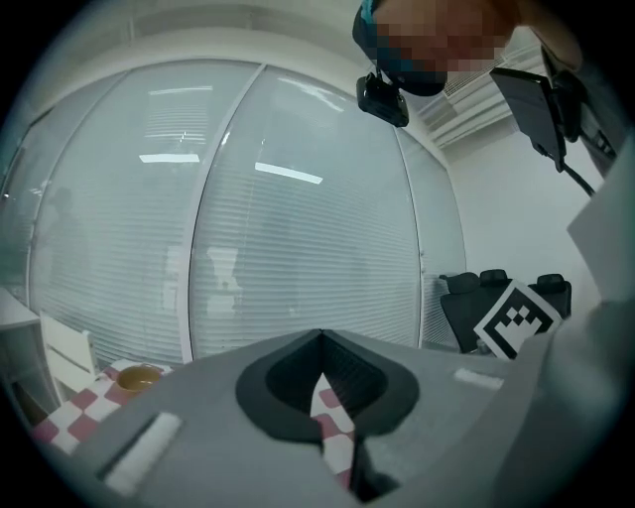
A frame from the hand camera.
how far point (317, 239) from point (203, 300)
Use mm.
Approx. 408 millimetres.
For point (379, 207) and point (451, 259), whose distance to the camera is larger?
Point (451, 259).
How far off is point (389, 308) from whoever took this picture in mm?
Approx. 629 millimetres.
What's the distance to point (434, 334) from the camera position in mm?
Approx. 783 millimetres.
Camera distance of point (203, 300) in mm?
Approx. 359 millimetres.
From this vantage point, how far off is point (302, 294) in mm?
Approx. 480 millimetres.
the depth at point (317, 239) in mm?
Approx. 526 millimetres.
